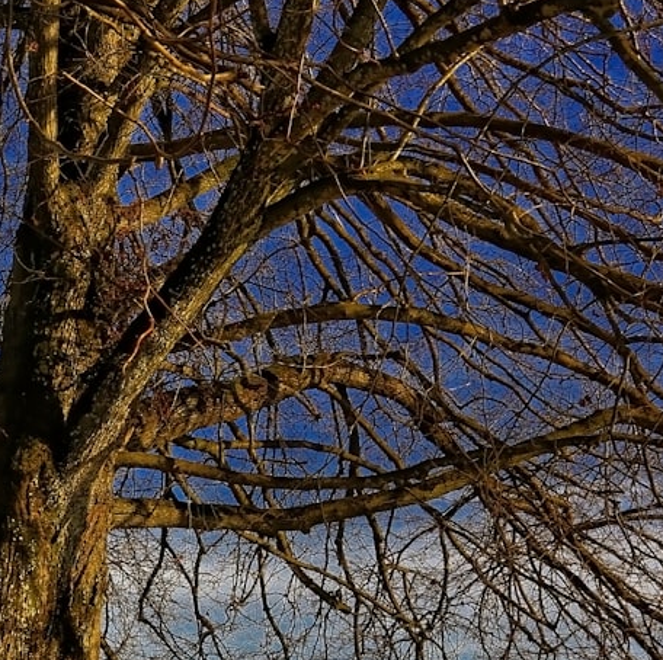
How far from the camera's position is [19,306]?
5.68 metres

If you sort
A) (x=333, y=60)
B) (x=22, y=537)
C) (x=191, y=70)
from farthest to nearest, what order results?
(x=22, y=537) > (x=333, y=60) > (x=191, y=70)

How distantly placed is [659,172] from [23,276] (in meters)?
2.93

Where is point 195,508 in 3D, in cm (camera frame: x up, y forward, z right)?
(-98, 620, -74)

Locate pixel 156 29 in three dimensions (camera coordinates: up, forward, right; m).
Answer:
(0.79, 3.09, -0.47)

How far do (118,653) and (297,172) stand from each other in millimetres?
4169

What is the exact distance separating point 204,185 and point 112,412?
1.42 meters

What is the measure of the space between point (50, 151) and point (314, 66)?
2.12 m

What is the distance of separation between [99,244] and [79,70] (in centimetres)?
89

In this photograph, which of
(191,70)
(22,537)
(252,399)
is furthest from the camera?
(252,399)

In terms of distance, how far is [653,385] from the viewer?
16.2 feet

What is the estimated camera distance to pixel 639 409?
214 inches

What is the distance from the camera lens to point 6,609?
5064mm

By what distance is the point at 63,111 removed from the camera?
613 cm

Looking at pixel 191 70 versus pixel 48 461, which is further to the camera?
pixel 48 461

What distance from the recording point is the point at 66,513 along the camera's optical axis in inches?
211

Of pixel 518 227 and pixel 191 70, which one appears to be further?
pixel 518 227

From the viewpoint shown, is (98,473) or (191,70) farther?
(98,473)

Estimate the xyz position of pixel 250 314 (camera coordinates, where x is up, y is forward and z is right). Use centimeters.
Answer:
(7, 588, -42)

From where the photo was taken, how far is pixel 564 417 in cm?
581

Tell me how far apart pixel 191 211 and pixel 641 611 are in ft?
10.9

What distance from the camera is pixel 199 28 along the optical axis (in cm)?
329

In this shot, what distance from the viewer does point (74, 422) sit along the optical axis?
5.04 metres
